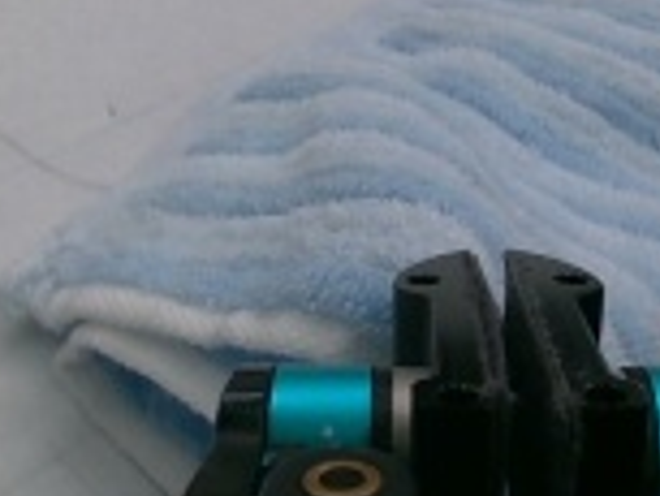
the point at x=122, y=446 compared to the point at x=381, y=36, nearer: the point at x=122, y=446
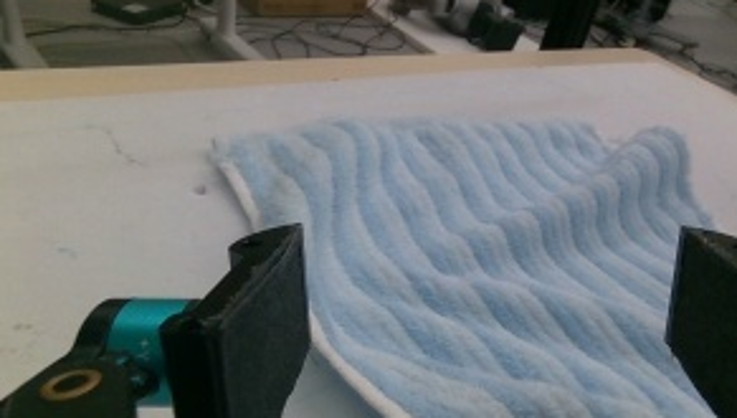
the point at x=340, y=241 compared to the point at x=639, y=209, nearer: the point at x=340, y=241
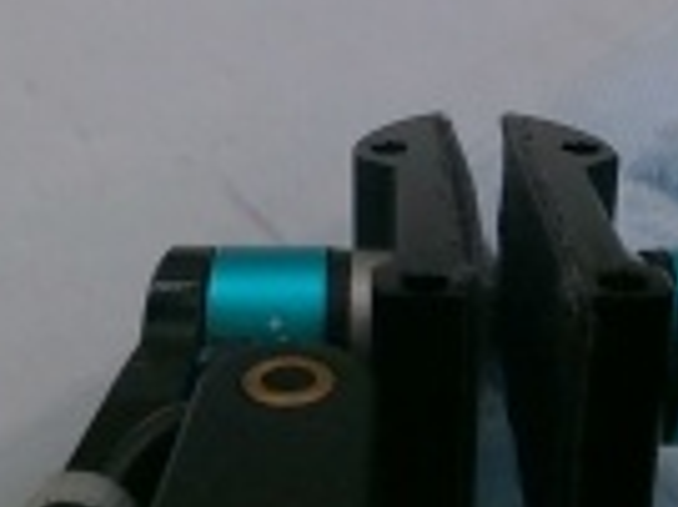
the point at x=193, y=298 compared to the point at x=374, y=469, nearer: the point at x=374, y=469
